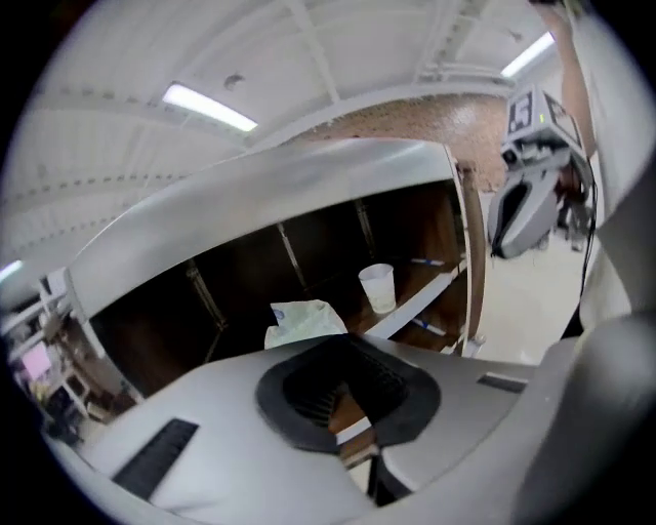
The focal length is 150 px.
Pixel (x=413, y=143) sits 21.9 cm from the camera.
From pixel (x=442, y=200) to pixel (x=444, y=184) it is 4.3 cm.
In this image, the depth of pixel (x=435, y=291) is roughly 32.3 cm.
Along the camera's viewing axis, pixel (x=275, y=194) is 13.9 cm out.
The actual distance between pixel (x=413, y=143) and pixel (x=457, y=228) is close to 24.9 cm.
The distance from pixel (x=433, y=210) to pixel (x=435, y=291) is 22.2 cm.
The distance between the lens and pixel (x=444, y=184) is 31.5 cm.
